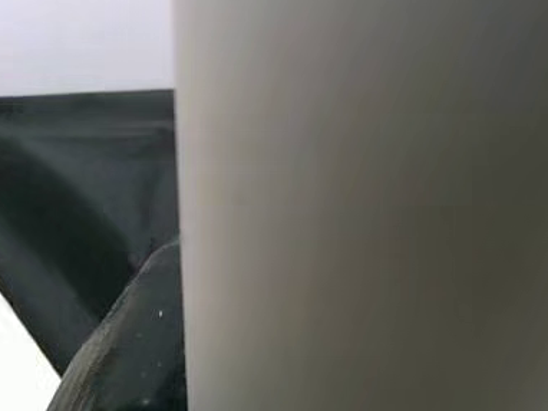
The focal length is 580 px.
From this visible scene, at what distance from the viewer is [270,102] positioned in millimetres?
49

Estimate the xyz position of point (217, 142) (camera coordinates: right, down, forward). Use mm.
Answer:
(-5, -6, 55)

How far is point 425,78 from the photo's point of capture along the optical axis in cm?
4.4

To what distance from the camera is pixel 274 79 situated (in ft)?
0.159

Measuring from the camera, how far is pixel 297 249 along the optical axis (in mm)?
53

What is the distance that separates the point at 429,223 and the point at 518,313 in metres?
0.012

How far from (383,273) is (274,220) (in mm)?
11

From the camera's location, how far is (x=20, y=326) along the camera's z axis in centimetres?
29.7

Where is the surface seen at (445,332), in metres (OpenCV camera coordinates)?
(0.016, 0.012, 0.053)

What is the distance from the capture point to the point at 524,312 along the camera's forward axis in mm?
51

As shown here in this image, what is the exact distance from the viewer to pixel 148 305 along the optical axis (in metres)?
0.067

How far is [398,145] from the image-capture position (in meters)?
0.047

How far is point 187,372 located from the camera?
6.2 centimetres

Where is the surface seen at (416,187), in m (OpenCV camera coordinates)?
(0.012, -0.002, 0.048)

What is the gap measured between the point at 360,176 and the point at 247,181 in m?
0.011
